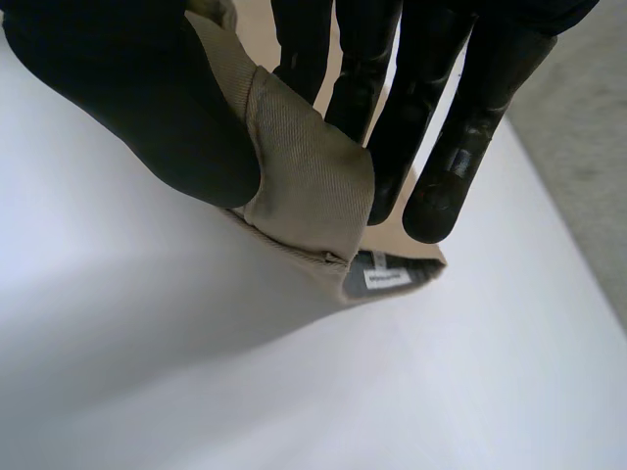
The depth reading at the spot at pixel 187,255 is 27.4 cm.
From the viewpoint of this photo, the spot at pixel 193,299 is 26.4 cm away.
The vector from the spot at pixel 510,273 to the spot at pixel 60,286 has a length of 54.2 cm.
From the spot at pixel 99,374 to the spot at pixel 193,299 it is 7.0 cm.
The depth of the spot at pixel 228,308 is 27.6 cm.
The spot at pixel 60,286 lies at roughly 22.5 cm from the camera.
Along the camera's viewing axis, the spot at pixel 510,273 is 54.9 cm out.
